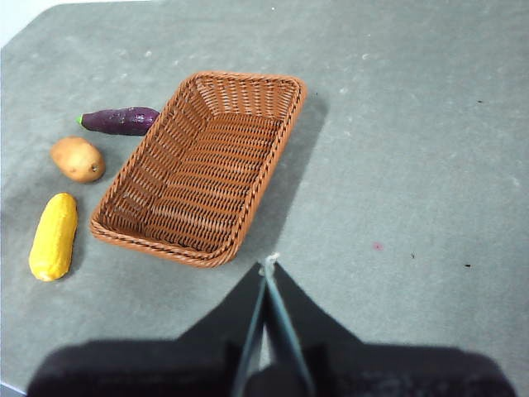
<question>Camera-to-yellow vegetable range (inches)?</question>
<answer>18.6</answer>
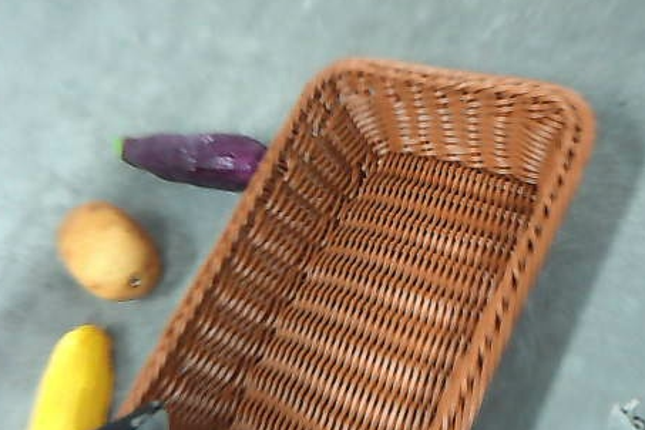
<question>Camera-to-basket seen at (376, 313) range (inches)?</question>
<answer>15.5</answer>
